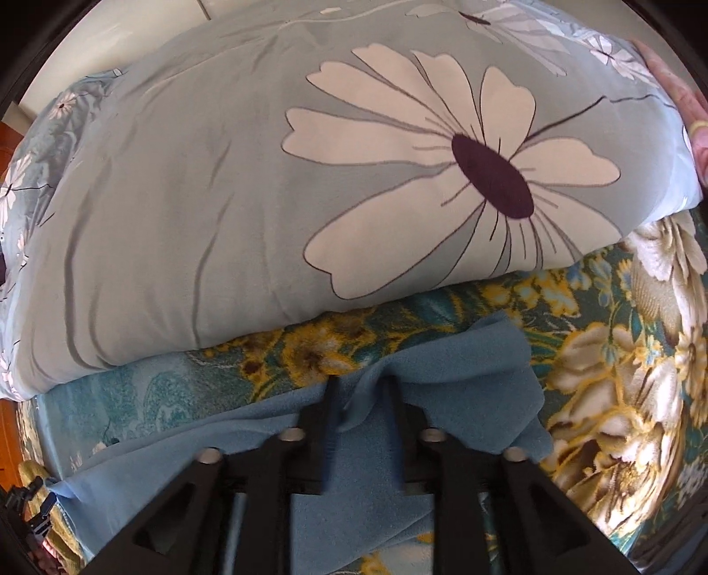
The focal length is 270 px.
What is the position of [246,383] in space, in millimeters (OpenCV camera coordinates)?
(-56, 38, 126)

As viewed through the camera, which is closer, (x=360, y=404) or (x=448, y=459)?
(x=448, y=459)

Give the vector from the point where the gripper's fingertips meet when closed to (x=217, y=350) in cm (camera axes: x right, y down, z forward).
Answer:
(-7.7, -1.4, 0.3)

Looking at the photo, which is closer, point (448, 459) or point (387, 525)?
point (448, 459)

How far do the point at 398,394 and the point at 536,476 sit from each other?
57 millimetres

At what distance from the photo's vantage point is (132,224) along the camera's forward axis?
0.379ft

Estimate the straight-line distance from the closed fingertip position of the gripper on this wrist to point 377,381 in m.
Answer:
0.026

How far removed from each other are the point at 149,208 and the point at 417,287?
0.156m

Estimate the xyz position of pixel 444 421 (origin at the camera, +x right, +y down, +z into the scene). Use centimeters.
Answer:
(3.7, 4.7, 10.4)

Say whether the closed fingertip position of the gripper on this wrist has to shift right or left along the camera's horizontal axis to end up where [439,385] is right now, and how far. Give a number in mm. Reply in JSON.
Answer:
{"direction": "right", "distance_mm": 33}

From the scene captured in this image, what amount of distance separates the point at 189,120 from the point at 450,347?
0.188 meters

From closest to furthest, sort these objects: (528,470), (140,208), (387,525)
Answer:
(528,470) → (387,525) → (140,208)

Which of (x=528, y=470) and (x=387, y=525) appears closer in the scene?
(x=528, y=470)

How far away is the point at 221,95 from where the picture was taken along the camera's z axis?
0.347ft

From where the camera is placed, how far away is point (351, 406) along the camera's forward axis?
10.6cm

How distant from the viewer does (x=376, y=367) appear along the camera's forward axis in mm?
106

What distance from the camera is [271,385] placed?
0.125m

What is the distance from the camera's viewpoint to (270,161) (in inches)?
4.27

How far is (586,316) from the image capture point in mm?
123

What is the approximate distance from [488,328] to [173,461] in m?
0.183

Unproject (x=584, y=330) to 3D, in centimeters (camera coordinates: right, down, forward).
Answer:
(13.6, 1.3, 12.1)

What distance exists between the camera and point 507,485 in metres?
0.050

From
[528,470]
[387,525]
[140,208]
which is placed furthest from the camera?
[140,208]

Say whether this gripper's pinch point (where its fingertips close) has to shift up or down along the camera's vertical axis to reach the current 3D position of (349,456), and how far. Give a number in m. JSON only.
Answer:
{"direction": "down", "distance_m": 0.027}

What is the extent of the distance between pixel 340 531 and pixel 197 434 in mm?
89

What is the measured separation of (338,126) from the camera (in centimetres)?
10.4

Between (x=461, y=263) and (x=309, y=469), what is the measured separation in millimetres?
107
